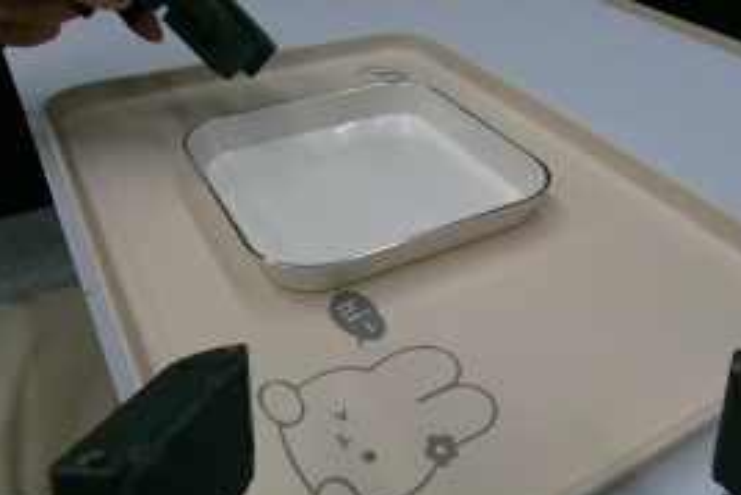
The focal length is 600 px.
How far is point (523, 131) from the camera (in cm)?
36.2
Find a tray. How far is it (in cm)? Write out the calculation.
Pixel: (363, 175)
Opposite edges: (230, 218), (492, 130)
Apparent size = sqrt((492 - 230)^2 + (218 - 130)^2) = 276 px
Real size: about 15.2 cm
Depth = focal length * real size / apparent size = 600 * 15.2 / 276 = 33.0 cm
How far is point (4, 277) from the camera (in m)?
1.063
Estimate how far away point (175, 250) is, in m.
0.272
